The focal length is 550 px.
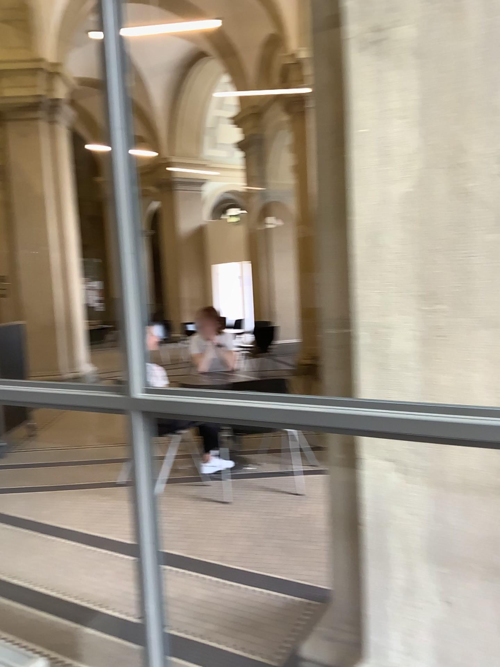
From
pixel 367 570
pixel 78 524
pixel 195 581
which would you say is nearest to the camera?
pixel 367 570

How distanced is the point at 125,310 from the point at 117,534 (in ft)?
7.55

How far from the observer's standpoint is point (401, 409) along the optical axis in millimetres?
1176

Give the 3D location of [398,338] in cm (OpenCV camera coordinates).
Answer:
(42, 2, 157)

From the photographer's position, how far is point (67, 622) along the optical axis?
2.46m

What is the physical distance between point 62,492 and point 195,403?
3046 mm

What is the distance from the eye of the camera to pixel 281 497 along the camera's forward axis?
3732 millimetres

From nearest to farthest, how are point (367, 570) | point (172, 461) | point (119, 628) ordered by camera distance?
point (367, 570), point (119, 628), point (172, 461)

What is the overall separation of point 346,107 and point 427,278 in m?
0.62

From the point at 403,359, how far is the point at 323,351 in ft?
1.27

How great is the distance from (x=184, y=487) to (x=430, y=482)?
8.79 feet

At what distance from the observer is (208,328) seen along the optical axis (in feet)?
16.3

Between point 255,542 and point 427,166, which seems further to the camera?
point 255,542

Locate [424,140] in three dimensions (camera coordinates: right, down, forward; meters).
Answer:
(0.46, -0.51, 1.48)

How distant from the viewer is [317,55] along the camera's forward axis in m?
1.78

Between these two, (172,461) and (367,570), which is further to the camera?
(172,461)

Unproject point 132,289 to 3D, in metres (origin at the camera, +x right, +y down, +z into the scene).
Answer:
(-0.31, -0.11, 1.47)

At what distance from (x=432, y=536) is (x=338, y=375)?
56cm

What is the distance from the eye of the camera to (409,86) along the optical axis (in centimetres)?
148

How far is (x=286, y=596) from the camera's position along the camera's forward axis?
2.50 meters

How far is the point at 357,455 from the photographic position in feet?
5.61

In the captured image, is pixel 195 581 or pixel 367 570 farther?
pixel 195 581

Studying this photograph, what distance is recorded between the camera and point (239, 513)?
11.5 ft
